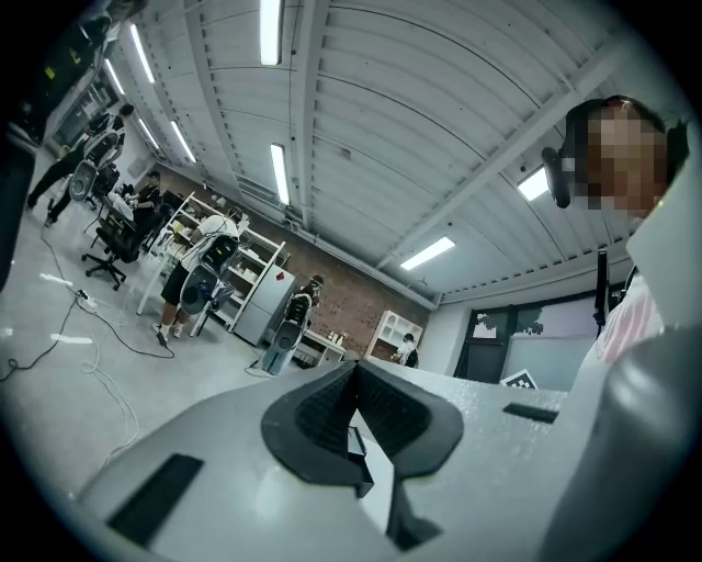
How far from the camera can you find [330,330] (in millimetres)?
3650

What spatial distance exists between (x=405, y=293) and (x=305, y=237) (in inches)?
110.88

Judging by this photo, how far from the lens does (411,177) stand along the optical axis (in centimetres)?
182.7

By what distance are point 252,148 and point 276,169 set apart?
1.115 meters

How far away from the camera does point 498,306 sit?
108.32 inches

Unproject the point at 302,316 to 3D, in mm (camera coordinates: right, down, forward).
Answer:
(-717, 529, 2219)

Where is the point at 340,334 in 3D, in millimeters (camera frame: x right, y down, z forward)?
(-303, 1271, 3675)

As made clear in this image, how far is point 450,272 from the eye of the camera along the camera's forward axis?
3111mm

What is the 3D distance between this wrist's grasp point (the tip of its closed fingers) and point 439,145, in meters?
2.074

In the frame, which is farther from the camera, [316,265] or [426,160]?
[316,265]

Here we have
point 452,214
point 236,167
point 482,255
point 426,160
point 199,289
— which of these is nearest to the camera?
point 199,289

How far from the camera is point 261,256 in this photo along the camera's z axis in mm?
3665

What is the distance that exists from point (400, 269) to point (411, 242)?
1.387 metres

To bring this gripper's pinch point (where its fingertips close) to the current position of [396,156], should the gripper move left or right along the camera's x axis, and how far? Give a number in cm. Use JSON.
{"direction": "right", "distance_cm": 49.6}

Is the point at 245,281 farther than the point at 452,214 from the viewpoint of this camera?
Yes

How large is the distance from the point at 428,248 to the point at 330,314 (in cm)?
252.0

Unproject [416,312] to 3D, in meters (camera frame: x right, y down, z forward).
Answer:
(1.659, 0.895, 4.216)

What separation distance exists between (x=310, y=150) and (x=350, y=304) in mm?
3157

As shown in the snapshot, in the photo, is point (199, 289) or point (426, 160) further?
point (426, 160)

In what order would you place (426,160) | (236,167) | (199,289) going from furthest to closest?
1. (236,167)
2. (426,160)
3. (199,289)

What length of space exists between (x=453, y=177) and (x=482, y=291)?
95.43 inches

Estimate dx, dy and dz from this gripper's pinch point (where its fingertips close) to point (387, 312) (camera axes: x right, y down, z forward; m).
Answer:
(0.779, 0.728, 3.659)

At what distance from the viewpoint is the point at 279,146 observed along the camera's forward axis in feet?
5.675

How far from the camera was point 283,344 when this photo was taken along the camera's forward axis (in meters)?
2.095

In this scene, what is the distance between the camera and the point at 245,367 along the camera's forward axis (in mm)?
1826

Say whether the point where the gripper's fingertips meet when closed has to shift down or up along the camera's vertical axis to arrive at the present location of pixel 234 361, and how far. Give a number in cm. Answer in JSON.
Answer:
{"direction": "down", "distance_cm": 103.8}

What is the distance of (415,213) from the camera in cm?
231.8
